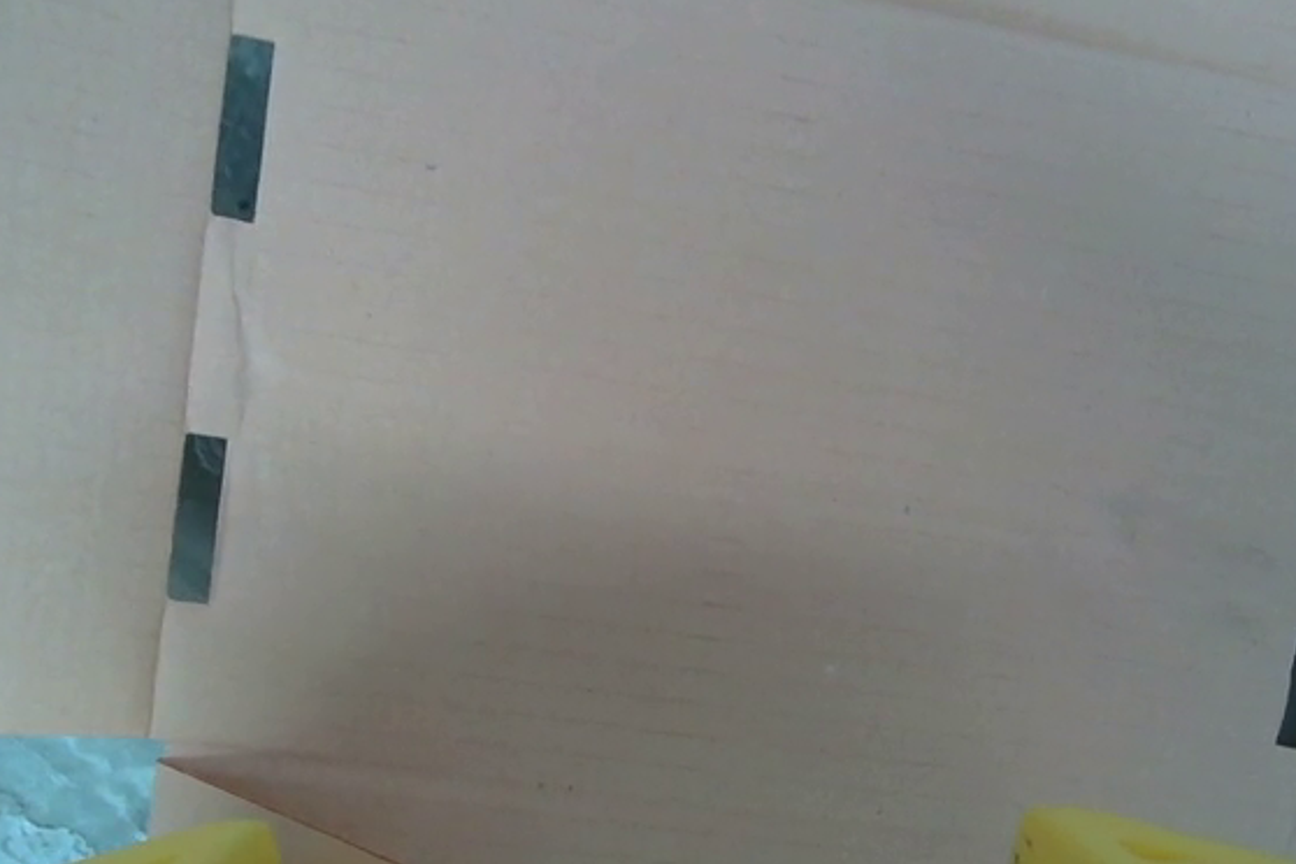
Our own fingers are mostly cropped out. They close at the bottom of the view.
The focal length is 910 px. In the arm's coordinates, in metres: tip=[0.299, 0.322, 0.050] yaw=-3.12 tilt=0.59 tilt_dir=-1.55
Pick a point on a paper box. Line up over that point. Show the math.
Paper box: pixel (786, 400)
Where the gripper would land: (646, 821)
Offset right in the image ~ 0.019 m
Offset up in the image ~ 0.053 m
Image right, in the arm's axes = (cos(yaw), sin(yaw)) = (cos(-3.12), sin(-3.12)) = (-1.000, -0.022)
Image up, in the arm's axes = (-sin(yaw), cos(yaw)) = (0.022, -1.000)
Move = offset right * image right + offset up * image up = 0.019 * (-1.000, -0.022) + 0.053 * (0.022, -1.000) = (-0.018, -0.053) m
Goal = tip + move = (0.299, 0.322) + (-0.018, -0.053) = (0.281, 0.269) m
Length of the move = sqrt((-0.018)**2 + (-0.053)**2) = 0.056 m
Lined up already (within 0.02 m)? 0.056 >= 0.02, so no
